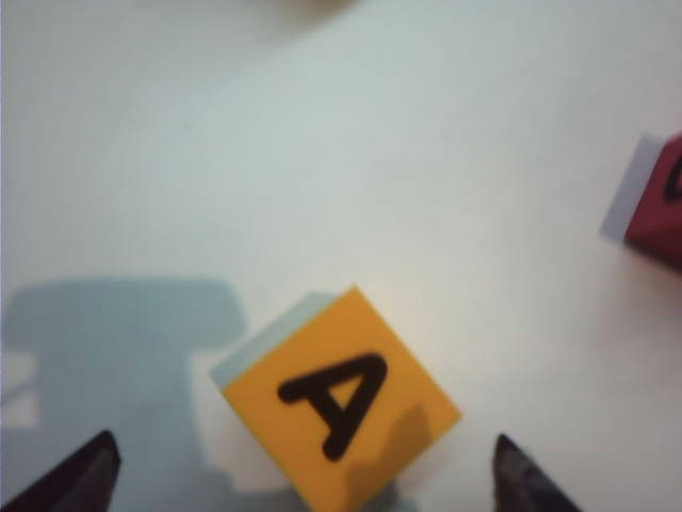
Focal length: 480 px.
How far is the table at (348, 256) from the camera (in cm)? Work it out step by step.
Real size: about 25.2 cm
Edges: (7, 256), (636, 256)
Size in pixels = 636 - 7 = 629 px
Distance from the camera = focal length * real size / size in pixels = 480 * 25.2 / 629 = 19.2 cm
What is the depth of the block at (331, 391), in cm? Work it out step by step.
Real size: about 4.9 cm
Edges: (288, 335), (395, 473)
Size in pixels = sqrt((395 - 288)^2 + (473 - 335)^2) = 175 px
Distance from the camera = focal length * real size / size in pixels = 480 * 4.9 / 175 = 13.4 cm
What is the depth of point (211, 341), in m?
0.19
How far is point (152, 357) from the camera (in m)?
0.18
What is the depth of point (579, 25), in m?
0.22
